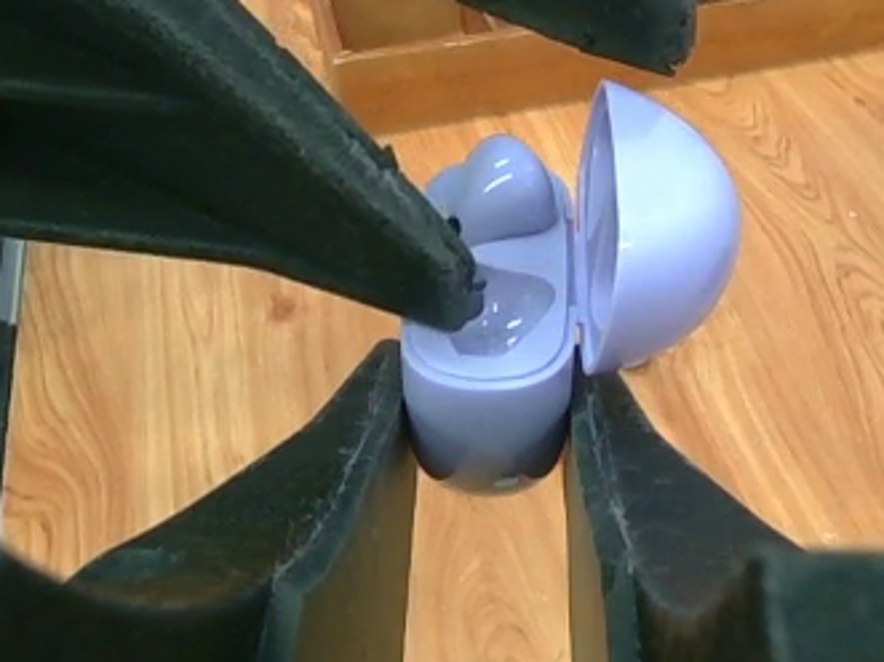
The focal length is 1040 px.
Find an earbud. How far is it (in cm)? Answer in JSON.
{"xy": [498, 198], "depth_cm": 13.4}
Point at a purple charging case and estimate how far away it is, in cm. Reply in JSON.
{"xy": [604, 252], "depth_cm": 11.7}
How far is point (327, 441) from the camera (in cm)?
10.5
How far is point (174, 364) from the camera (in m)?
0.444
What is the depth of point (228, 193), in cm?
12.0
